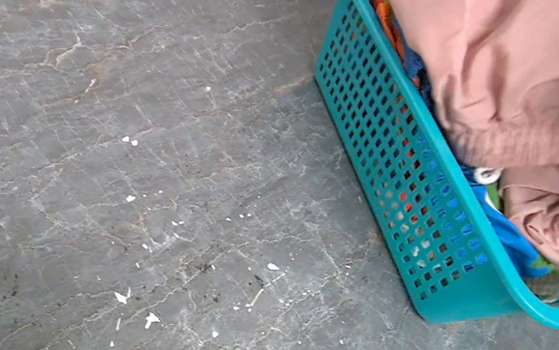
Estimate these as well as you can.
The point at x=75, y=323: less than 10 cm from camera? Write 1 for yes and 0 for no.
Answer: 0
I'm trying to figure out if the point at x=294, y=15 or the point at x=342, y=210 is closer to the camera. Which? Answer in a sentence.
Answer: The point at x=342, y=210 is in front.
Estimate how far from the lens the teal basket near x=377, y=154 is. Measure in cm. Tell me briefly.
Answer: Somewhere near 43.0 cm.
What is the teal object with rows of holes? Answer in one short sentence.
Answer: It is a laundry basket.
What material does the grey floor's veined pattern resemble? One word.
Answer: Marble
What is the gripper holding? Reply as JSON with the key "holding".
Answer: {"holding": null}
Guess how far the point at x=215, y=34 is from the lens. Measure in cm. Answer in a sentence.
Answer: The camera is 48.5 cm from the point at x=215, y=34.
